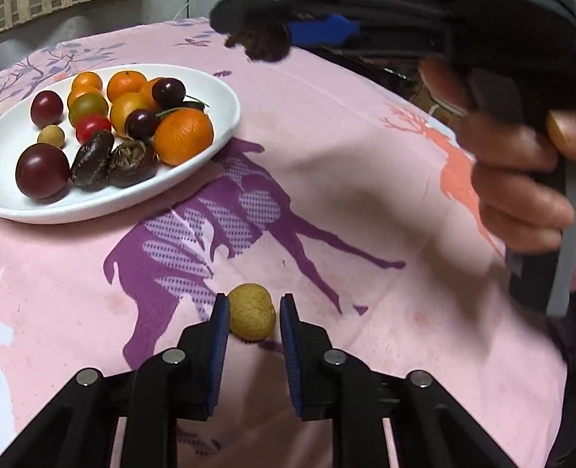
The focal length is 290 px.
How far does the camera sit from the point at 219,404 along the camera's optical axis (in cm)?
11.1

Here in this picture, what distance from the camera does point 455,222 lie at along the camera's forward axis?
23.2 cm

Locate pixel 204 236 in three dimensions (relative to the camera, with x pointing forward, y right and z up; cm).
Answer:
(17.2, -5.2, -0.1)

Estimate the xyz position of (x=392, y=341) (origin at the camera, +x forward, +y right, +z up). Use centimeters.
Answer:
(14.9, 6.2, -6.1)

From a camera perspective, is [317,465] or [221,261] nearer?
[317,465]

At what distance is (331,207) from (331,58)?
99.3 centimetres

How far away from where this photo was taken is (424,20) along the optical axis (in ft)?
0.247

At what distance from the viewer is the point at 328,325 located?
0.150m

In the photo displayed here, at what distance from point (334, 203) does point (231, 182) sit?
7.9 cm

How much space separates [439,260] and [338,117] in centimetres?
19.4

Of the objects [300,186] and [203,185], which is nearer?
[203,185]

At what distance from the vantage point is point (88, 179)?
14.9cm

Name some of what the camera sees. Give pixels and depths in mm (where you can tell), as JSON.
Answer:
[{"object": "dark fruit", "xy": [266, 47], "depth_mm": 111}, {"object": "white plate", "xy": [4, 146]}, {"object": "small yellow fruit", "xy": [252, 317], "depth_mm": 123}]

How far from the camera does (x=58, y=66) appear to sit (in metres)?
0.301

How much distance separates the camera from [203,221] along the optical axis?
0.177 meters

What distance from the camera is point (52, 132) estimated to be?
0.167 meters

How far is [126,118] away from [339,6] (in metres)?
0.167

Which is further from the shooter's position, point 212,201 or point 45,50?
point 45,50
